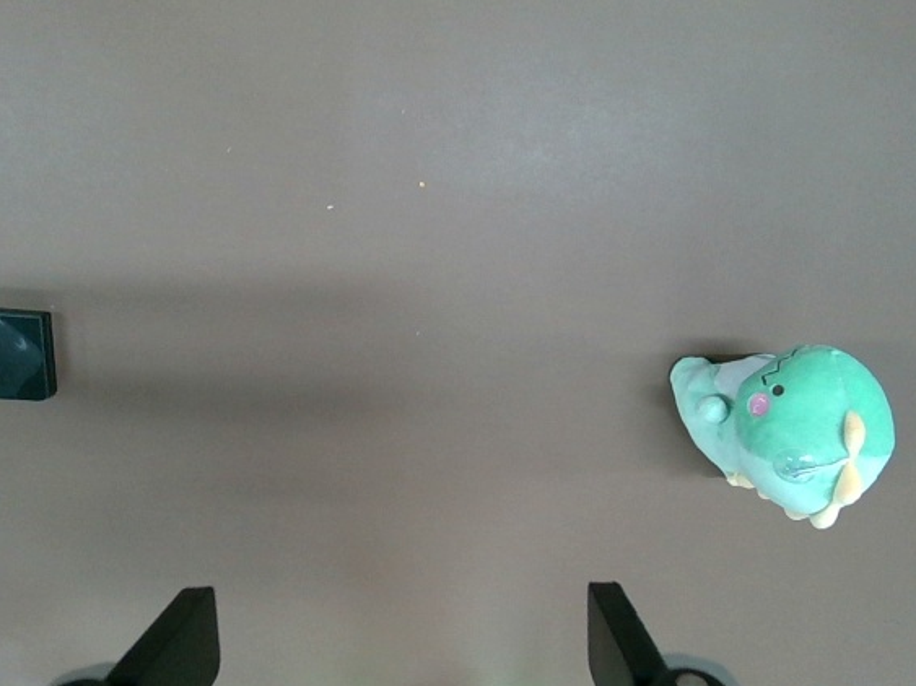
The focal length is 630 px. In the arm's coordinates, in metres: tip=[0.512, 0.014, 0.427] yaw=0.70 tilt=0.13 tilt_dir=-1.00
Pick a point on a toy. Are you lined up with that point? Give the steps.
Toy: pixel (793, 425)
Spot straight below the gripper: (435, 316)
Offset right in the picture ≈ 0.252 m
Offset up in the picture ≈ -0.053 m
Picture right, in the arm's axes = (cos(yaw), sin(yaw)) = (cos(0.70), sin(0.70)) = (0.765, 0.644)
Picture up, in the arm's axes = (-sin(yaw), cos(yaw)) = (-0.644, 0.765)
Move = offset right * picture right + offset up * picture up = 0.252 * (0.765, 0.644) + (-0.053) * (-0.644, 0.765) = (0.227, 0.122) m
New position = tip + move = (0.512, 0.014) + (0.227, 0.122) = (0.739, 0.136) m
Distance to move = sqrt(0.227^2 + 0.122^2) = 0.258 m
Lined up (within 0.02 m)? 0.258 >= 0.02, so no
